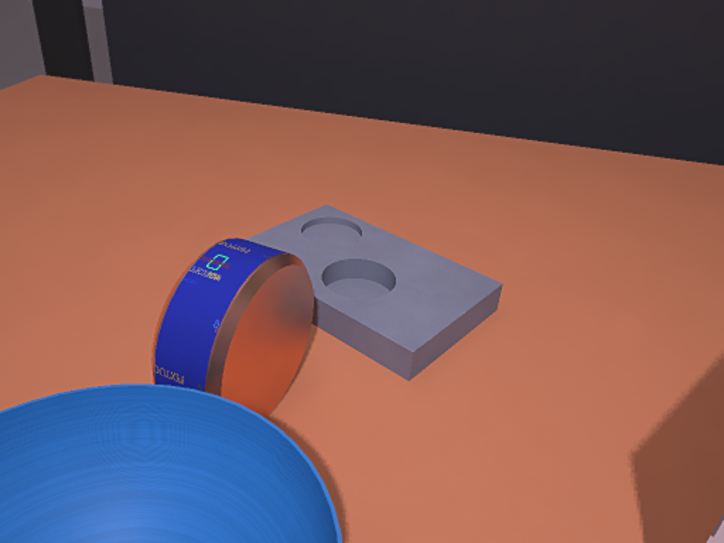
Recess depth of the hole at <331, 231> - 0.5 cm
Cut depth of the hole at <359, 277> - 1.5 cm
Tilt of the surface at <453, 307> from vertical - 90 deg
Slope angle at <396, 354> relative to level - 90 deg
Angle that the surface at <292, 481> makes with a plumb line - 15 deg
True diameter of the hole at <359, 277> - 4.5 cm
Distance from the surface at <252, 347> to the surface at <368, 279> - 15.1 cm
